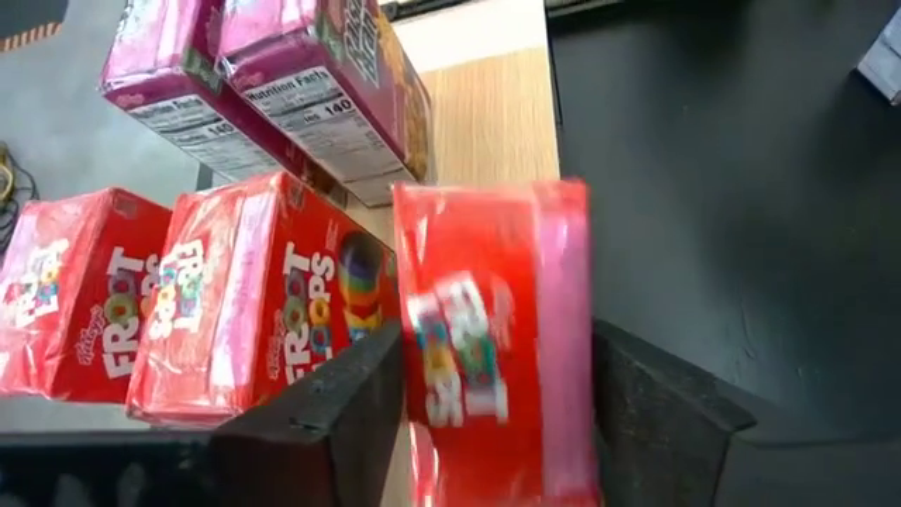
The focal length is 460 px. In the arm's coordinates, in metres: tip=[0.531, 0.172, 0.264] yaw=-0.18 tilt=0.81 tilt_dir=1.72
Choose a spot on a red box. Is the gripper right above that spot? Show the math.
Red box: at (492, 351)
Where the gripper would land: (496, 337)
Error right in the image ≈ 0.002 m
Error up in the image ≈ -0.007 m
Image right, in the arm's axes = (cos(yaw), sin(yaw)) = (cos(-0.18), sin(-0.18)) = (0.984, -0.179)
Image up, in the arm's axes = (-sin(yaw), cos(yaw)) = (0.179, 0.984)
Move = error right · image right + error up · image up = 0.002 · (0.984, -0.179) + (-0.007) · (0.179, 0.984) = (0.001, -0.007) m
New position = tip + move = (0.531, 0.172) + (0.001, -0.007) = (0.532, 0.165) m
Length of the move = √(0.001² + (-0.007)²) = 0.007 m
Lined up (within 0.02 m)? 0.007 < 0.02, so yes
